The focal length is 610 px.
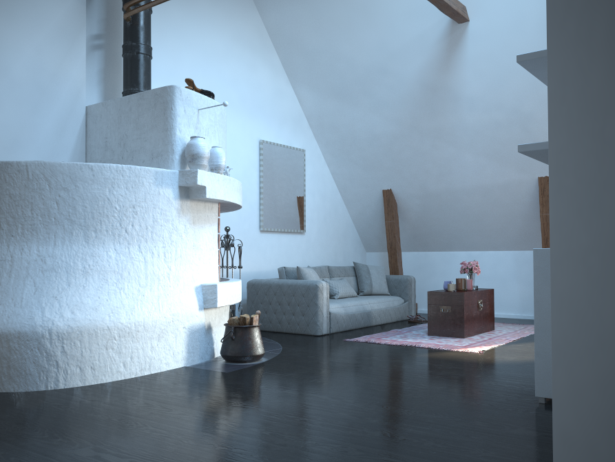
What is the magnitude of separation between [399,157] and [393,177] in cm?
38

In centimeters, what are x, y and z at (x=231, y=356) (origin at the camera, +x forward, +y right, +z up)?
(505, -64, -104)

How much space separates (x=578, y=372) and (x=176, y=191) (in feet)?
12.8

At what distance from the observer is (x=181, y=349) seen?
4.88 m

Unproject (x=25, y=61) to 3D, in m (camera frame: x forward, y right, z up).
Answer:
(5.25, -2.44, 1.46)

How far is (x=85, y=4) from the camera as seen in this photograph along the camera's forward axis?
5.75 m

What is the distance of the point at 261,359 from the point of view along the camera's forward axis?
207 inches

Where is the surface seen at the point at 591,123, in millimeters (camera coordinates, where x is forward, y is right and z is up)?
(1556, 713, 271)

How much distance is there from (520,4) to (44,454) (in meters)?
6.16

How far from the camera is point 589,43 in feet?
5.14

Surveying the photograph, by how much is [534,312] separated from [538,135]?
14.1 ft

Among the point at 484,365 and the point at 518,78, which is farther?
the point at 518,78

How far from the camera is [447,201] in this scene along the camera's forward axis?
28.4 feet

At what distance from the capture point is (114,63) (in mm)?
6219

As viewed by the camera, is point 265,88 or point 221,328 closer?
point 221,328

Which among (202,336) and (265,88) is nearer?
(202,336)

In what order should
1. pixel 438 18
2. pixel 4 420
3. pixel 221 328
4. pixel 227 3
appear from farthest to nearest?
pixel 227 3 → pixel 438 18 → pixel 221 328 → pixel 4 420

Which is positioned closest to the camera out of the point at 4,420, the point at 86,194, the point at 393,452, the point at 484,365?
the point at 393,452

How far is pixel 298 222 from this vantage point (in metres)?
8.58

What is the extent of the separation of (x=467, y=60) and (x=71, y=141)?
449cm

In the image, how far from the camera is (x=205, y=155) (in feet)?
16.5

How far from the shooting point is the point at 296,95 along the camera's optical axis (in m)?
8.67

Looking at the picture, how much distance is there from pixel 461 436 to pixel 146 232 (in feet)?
9.43
